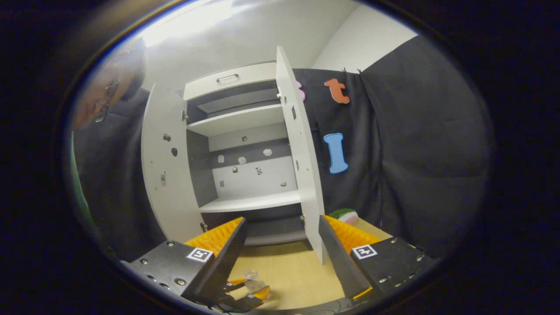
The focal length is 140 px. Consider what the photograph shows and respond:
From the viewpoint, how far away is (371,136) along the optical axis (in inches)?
36.61

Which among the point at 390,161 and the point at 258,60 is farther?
the point at 258,60

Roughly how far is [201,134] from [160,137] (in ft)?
1.24

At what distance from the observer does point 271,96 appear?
75.7cm

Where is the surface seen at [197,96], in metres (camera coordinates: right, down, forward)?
(-0.411, -0.360, 0.532)

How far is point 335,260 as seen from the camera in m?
0.08

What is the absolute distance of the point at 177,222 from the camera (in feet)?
1.16

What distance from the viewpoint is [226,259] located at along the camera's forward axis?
0.07m

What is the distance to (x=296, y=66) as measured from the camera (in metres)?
2.00

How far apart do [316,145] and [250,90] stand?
0.57 meters

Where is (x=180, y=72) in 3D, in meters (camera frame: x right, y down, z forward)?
(-1.537, -1.536, 1.310)

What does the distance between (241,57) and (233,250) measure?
7.946 feet

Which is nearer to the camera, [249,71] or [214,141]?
[249,71]

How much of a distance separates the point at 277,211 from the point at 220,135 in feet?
2.17

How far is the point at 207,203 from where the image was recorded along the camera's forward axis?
2.119ft

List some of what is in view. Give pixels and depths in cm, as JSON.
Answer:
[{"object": "cabinet", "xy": [245, 148], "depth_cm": 82.7}]

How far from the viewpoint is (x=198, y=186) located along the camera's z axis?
0.59 metres

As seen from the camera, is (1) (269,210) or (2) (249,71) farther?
(1) (269,210)
